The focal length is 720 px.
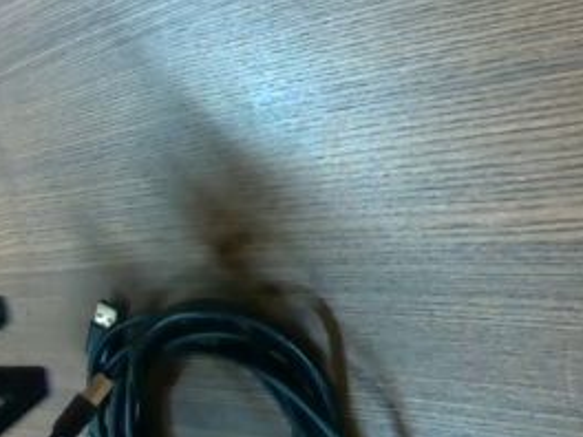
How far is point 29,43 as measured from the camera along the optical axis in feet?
1.18

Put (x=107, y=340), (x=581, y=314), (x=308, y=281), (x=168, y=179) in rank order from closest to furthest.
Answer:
(x=581, y=314), (x=308, y=281), (x=168, y=179), (x=107, y=340)

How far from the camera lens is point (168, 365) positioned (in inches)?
13.23

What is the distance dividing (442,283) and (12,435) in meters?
0.29

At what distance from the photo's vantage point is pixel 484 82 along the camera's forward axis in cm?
23.0

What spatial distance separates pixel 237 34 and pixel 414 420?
16.4 centimetres

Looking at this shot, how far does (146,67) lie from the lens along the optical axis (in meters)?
0.32

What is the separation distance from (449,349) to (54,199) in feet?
0.72

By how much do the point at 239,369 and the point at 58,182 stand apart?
0.14m

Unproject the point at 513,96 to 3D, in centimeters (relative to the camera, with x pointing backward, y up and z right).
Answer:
(-22.6, 3.9, 7.0)

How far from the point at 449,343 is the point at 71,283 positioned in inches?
8.09

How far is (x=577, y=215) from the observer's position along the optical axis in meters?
0.22

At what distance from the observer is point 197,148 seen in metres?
0.31

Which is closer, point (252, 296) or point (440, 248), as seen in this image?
point (440, 248)

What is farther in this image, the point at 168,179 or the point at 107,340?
the point at 107,340

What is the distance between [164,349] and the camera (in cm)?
32.4

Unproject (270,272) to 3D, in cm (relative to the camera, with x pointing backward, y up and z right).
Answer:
(-29.3, -2.2, -0.8)

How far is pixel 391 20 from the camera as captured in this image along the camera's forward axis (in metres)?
0.24

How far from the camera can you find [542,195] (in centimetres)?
22.5

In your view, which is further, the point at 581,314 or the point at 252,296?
the point at 252,296

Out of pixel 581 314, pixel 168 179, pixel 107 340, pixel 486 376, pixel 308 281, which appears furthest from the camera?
pixel 107 340

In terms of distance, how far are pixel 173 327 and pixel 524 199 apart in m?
0.16

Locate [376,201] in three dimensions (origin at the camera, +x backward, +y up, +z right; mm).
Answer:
(-259, 6, 31)
